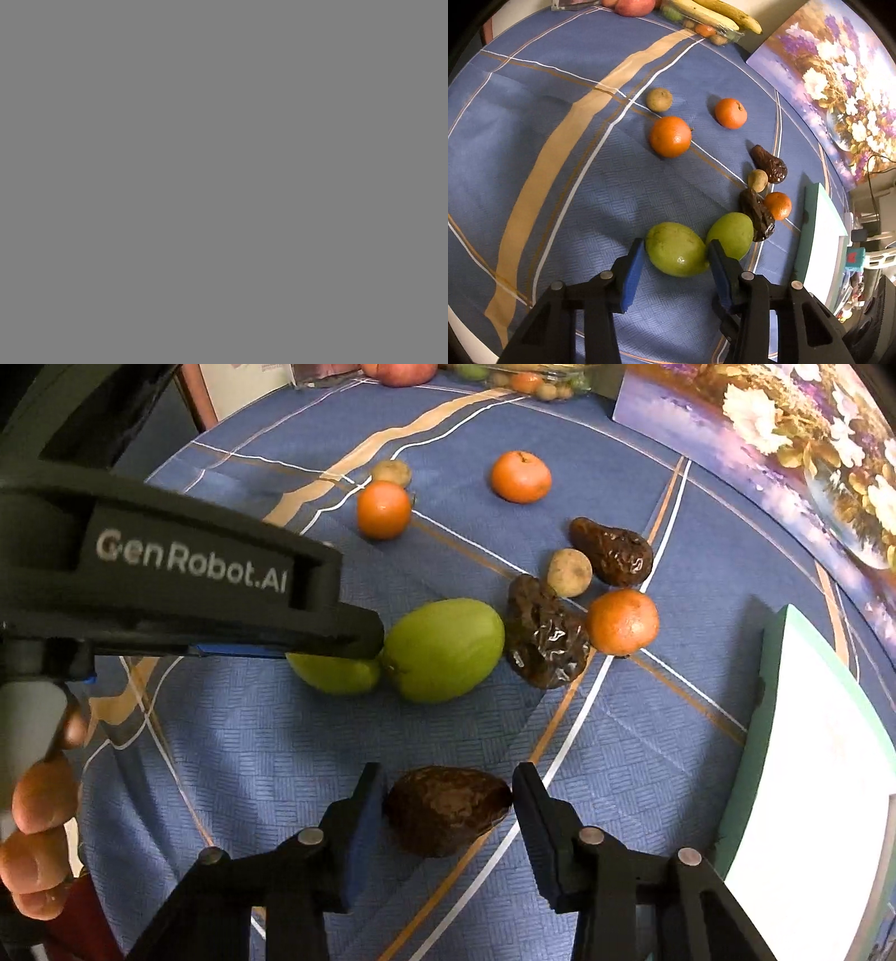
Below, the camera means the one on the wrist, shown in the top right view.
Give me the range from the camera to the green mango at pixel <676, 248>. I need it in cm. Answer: It's roughly 11 centimeters from the lens.
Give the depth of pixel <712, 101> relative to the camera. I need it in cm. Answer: Pixel <712, 101> sits about 19 centimeters away.
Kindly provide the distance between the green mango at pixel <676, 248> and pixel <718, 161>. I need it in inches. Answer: It comes to 4 inches.
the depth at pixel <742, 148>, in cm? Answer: Its depth is about 19 centimeters.
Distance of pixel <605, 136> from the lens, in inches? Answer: Estimated at 5 inches.
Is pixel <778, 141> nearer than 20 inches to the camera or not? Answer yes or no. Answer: Yes
